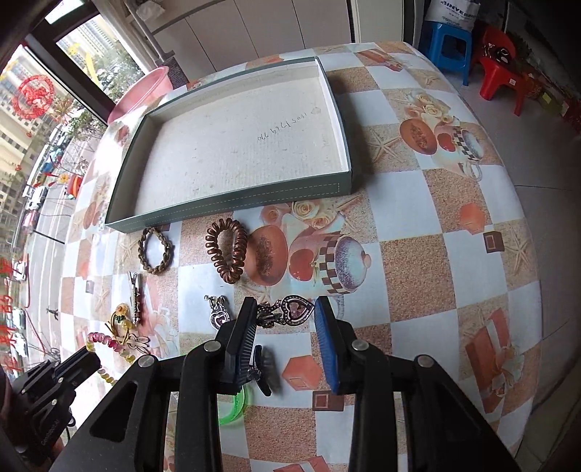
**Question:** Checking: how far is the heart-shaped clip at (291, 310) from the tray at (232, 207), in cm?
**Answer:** Approximately 12 centimeters

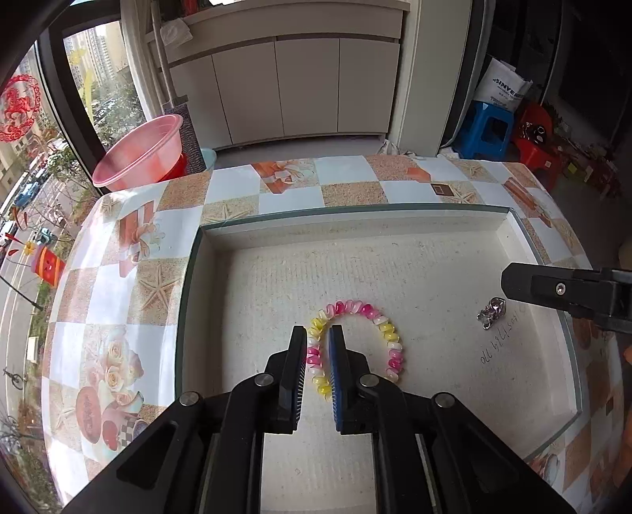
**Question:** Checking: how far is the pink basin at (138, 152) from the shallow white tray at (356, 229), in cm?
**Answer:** Approximately 103 centimeters

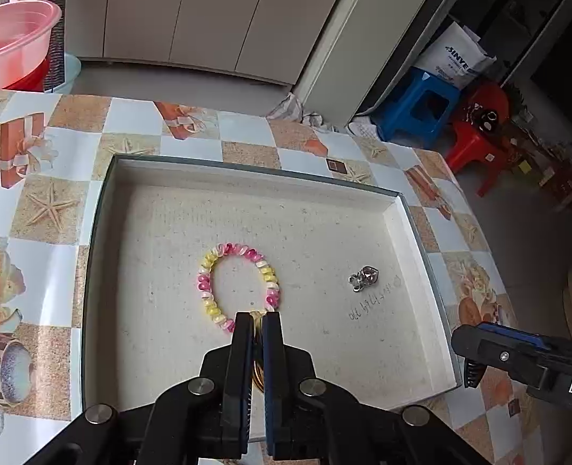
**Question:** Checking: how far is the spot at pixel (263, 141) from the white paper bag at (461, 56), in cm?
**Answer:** Approximately 135 centimeters

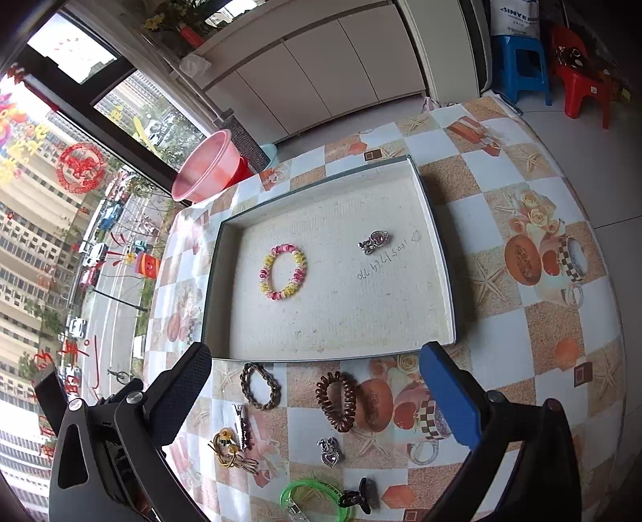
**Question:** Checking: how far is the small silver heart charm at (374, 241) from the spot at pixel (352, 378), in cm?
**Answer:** Approximately 14 centimeters

